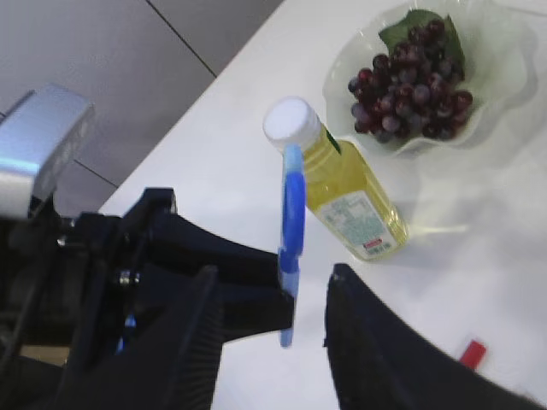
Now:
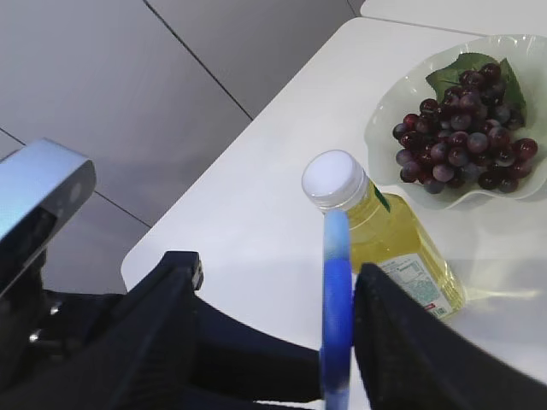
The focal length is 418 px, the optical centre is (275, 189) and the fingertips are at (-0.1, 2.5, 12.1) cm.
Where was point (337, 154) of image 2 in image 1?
[294, 101]
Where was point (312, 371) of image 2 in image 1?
[273, 268]
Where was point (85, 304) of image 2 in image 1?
[97, 219]
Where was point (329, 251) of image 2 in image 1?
[287, 170]
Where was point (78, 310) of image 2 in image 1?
[94, 222]
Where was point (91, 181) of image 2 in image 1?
[92, 122]
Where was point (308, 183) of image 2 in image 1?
[269, 126]
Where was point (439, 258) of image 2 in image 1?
[386, 199]
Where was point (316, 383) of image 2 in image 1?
[276, 277]
